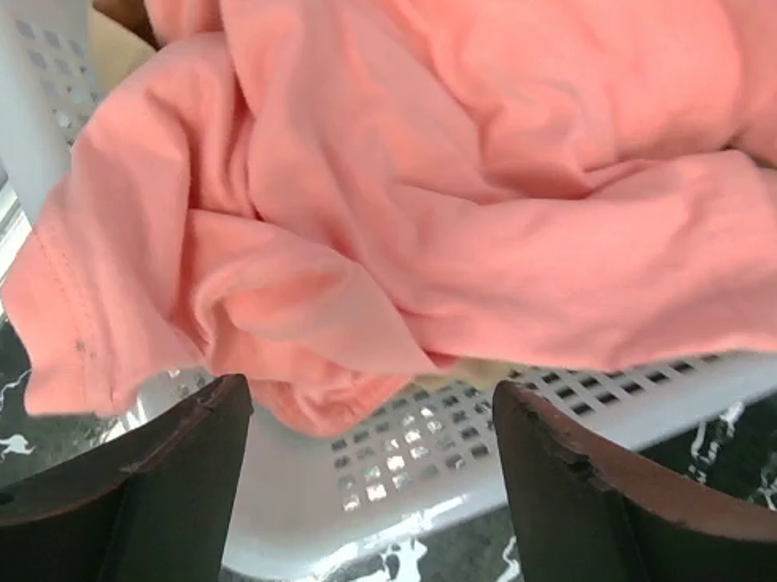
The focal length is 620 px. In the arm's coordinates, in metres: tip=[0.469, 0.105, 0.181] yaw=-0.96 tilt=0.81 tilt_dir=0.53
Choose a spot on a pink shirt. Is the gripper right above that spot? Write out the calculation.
Pink shirt: at (456, 170)
Spot straight below the gripper: (357, 364)
Offset right in the image ~ 0.040 m
Offset up in the image ~ 0.072 m
Image right, in the arm's axes = (cos(yaw), sin(yaw)) = (cos(-0.96), sin(-0.96)) = (0.574, -0.819)
Image up, in the arm's axes = (-sin(yaw), cos(yaw)) = (0.819, 0.574)
Move = offset right * image right + offset up * image up = 0.040 * (0.574, -0.819) + 0.072 * (0.819, 0.574) = (0.082, 0.009) m
Goal = tip + move = (0.469, 0.105) + (0.082, 0.009) = (0.551, 0.114) m
Distance to move = sqrt(0.082**2 + 0.009**2) = 0.082 m
Lined up (within 0.02 m)? 0.082 >= 0.02, so no
